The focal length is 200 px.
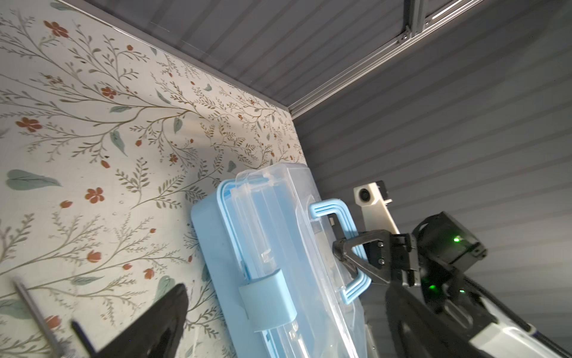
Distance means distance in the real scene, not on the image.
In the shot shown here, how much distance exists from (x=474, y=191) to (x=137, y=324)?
0.77 m

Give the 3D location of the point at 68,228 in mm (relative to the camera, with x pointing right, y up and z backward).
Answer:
(-212, -44, -194)

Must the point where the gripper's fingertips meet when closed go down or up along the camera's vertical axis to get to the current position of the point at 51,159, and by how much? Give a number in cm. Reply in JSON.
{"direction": "up", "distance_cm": 6.9}

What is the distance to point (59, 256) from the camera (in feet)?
0.60

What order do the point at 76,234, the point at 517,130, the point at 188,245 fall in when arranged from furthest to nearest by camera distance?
the point at 517,130
the point at 188,245
the point at 76,234

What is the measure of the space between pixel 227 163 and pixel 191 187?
10.0cm

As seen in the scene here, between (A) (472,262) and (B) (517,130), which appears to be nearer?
(A) (472,262)

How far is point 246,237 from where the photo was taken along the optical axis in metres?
0.22

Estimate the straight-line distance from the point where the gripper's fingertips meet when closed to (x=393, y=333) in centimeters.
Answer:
5.0

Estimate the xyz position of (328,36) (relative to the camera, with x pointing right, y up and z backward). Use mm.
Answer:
(110, 349, -526)

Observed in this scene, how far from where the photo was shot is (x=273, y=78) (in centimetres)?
61.8

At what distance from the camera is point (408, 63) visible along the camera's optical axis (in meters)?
0.63

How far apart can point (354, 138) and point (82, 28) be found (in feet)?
2.26

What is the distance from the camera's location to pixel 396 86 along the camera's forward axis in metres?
0.65

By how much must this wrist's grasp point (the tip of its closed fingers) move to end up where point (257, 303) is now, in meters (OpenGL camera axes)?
(-0.029, -0.066, -0.109)

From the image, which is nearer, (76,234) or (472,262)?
(76,234)

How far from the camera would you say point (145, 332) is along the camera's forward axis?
0.07 metres

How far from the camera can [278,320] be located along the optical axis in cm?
19.8

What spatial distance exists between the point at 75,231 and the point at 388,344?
898 mm

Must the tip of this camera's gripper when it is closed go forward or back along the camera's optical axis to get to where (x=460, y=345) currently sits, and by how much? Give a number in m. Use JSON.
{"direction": "back", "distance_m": 0.033}

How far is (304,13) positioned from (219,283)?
1.675 ft

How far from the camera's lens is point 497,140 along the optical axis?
1.764 feet

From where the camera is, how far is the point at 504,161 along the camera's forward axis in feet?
1.75

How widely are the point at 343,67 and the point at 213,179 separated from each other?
578 mm

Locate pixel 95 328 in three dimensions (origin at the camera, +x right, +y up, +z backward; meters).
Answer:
(-0.179, -0.131, -0.188)

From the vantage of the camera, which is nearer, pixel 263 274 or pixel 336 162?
pixel 263 274

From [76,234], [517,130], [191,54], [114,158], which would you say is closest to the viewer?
[76,234]
